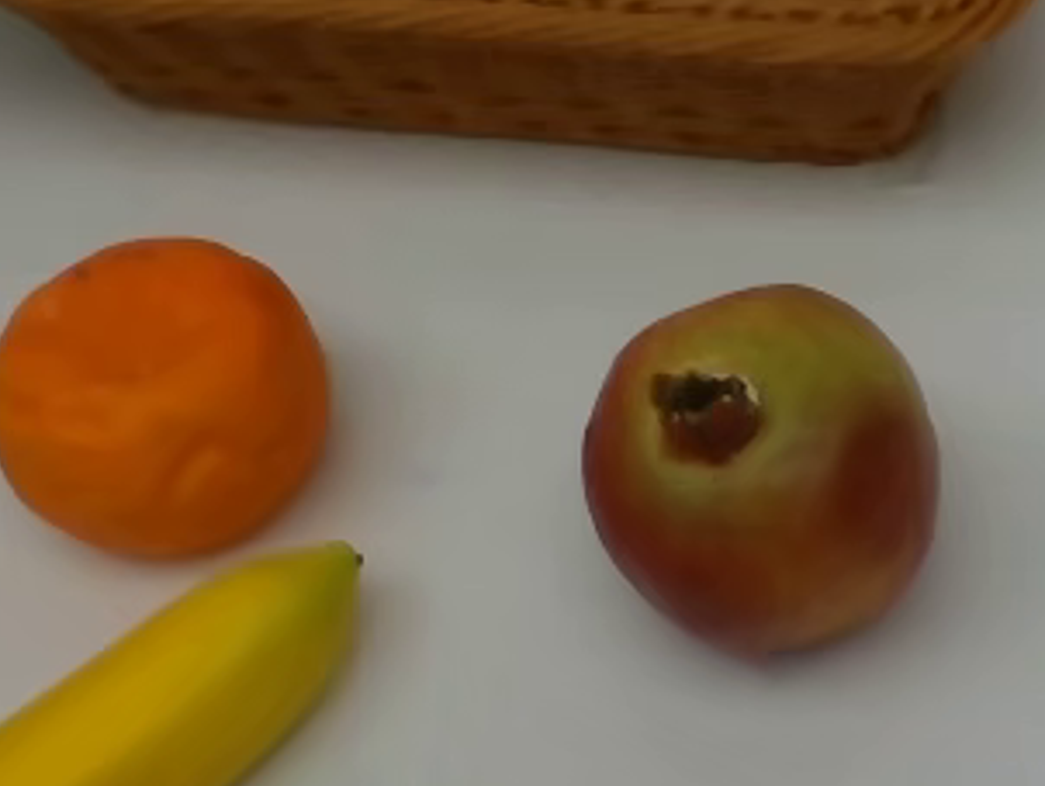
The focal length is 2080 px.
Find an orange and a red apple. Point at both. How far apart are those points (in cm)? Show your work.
Orange: at (157, 399), depth ≈ 45.4 cm
Red apple: at (756, 441), depth ≈ 39.6 cm
Gap across the image ≈ 13.0 cm
Depth gap = 45.4 - 39.6 = 5.8 cm
Straight-line distance = √(gap across the image² + depth gap²) = √(13.0² + 5.8²) = 14.2 cm
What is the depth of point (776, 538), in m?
0.403
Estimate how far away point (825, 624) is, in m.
0.430
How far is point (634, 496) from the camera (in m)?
0.407
